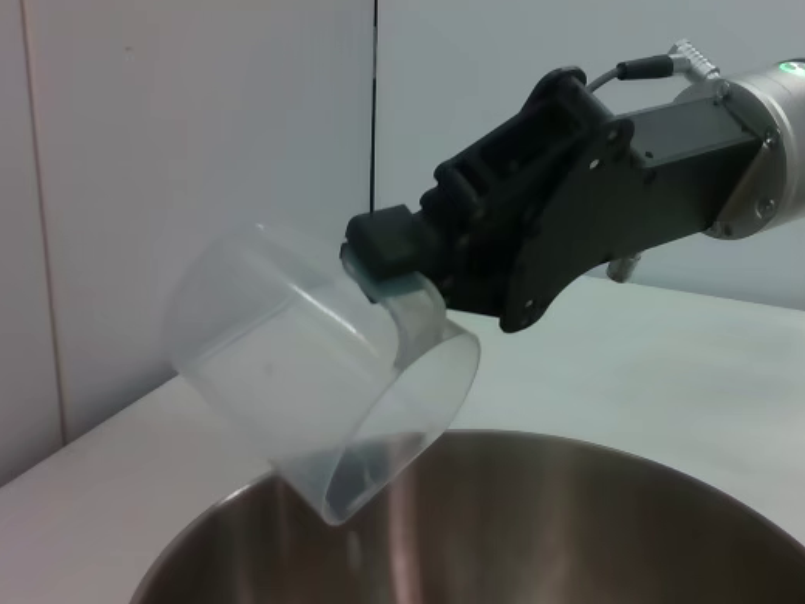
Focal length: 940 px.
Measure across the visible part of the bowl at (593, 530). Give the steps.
Physical size ≈ 21.1 cm
Opposite edges: (171, 542), (798, 542)
Size in pixels = 798 - 171 = 627 px
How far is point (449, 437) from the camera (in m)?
0.381
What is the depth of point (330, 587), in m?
0.354
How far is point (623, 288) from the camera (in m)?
0.821
